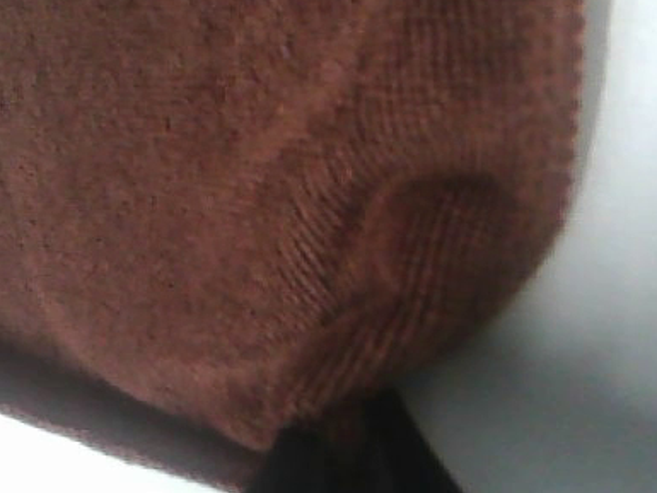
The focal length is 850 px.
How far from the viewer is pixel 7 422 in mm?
184

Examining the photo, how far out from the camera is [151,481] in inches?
6.14

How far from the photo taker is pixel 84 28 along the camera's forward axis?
12.4cm

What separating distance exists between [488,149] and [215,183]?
0.04 meters

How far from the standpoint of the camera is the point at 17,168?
147 mm

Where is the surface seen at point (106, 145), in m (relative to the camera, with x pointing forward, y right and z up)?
(0.130, -0.034, 0.015)

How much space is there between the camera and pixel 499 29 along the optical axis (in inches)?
3.30

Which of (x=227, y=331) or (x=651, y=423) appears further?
(x=227, y=331)

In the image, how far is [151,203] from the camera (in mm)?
129

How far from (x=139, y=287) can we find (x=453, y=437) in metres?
0.06

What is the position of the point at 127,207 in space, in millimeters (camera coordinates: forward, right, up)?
(133, -31, 6)

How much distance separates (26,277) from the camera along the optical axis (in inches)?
6.16

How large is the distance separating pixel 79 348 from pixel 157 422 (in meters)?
0.02

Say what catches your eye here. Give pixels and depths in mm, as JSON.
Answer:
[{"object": "cloth", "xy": [169, 111], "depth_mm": 120}]

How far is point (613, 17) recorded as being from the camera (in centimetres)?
7.7

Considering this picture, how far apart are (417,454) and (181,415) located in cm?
5.4

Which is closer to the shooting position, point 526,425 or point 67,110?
point 526,425
